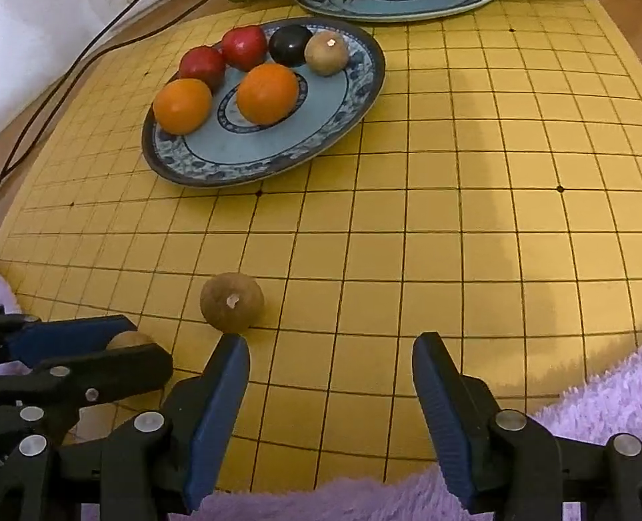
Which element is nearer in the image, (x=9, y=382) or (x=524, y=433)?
(x=524, y=433)

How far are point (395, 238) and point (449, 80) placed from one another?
0.11 metres

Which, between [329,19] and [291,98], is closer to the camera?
[291,98]

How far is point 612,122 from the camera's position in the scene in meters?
0.17

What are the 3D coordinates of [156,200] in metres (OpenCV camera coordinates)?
(-0.092, -0.032, 0.214)

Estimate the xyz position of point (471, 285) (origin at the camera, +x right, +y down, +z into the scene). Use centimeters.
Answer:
(5.8, 1.0, 15.0)

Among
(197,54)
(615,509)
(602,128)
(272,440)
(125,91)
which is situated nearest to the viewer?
(615,509)

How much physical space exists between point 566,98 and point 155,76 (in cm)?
29.5

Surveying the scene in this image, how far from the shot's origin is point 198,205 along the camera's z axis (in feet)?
0.67

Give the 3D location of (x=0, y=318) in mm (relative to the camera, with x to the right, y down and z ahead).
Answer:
(-135, 27, 132)

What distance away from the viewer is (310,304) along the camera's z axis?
0.534 ft

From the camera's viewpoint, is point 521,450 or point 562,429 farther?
point 562,429

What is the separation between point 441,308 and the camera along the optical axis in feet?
0.49

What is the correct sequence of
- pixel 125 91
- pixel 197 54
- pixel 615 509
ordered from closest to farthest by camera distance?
1. pixel 615 509
2. pixel 197 54
3. pixel 125 91

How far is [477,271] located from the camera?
152 millimetres

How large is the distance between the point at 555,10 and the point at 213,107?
0.828 ft

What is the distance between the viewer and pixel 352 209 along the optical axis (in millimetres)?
180

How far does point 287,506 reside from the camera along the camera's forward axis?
0.12 metres

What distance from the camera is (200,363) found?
16.2 centimetres

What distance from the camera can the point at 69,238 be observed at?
0.727 ft

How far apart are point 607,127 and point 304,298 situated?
174 millimetres

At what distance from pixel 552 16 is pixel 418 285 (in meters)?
0.23

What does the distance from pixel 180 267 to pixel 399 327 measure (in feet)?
0.35
